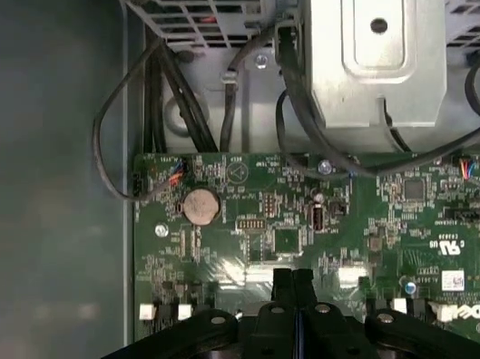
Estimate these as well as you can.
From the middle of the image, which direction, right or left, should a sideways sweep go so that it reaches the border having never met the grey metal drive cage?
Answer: left
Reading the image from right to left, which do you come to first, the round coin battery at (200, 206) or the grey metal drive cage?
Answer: the grey metal drive cage
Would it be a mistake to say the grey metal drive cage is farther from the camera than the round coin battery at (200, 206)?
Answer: yes
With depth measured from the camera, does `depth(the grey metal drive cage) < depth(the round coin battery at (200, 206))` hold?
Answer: yes
